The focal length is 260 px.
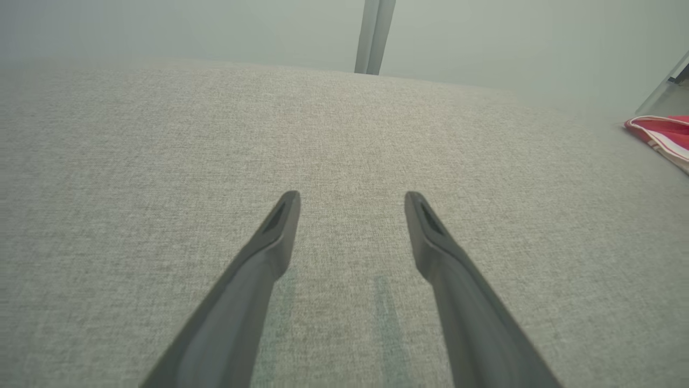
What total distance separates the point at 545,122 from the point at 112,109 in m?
0.432

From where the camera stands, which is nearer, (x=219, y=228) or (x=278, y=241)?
(x=278, y=241)

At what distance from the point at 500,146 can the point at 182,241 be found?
261 mm

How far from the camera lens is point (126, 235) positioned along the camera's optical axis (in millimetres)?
129

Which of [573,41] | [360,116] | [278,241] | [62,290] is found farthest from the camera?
[573,41]

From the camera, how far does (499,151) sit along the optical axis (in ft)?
0.773

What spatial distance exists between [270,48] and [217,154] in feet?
1.546

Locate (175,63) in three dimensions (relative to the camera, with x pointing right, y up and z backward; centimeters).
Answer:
(-17.8, 13.1, -26.8)

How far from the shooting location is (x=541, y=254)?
162 mm

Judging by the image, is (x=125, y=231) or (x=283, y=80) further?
(x=283, y=80)

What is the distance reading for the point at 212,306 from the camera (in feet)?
0.206

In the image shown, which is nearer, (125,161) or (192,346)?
(192,346)

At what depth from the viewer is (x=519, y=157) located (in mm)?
235

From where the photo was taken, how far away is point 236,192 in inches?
6.22

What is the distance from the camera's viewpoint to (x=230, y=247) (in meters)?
0.134

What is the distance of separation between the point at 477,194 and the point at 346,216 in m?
0.100

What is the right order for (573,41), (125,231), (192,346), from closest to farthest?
(192,346) < (125,231) < (573,41)

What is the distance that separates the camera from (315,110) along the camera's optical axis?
23.8 centimetres

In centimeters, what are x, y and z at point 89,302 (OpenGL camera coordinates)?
(-11.0, -4.9, -10.7)

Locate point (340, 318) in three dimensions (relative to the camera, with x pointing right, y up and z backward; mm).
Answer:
(-2, -60, -120)

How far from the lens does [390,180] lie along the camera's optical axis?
0.609ft

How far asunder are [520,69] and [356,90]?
669 mm

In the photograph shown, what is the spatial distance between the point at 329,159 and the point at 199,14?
19.62 inches
